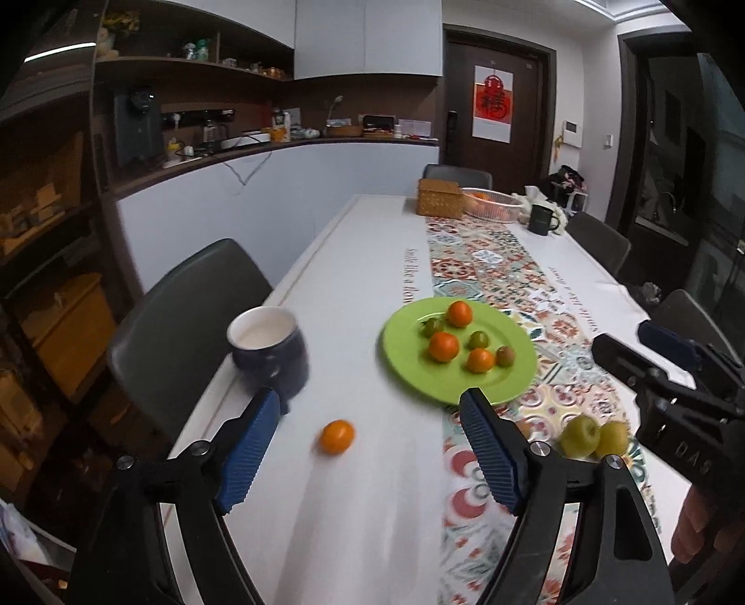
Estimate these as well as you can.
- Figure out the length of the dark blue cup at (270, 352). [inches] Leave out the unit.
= 4.6
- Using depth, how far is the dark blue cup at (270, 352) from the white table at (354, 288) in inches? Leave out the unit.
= 11.0
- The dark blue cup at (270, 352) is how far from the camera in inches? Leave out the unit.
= 10.7
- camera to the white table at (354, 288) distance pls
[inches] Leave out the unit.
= 20.7
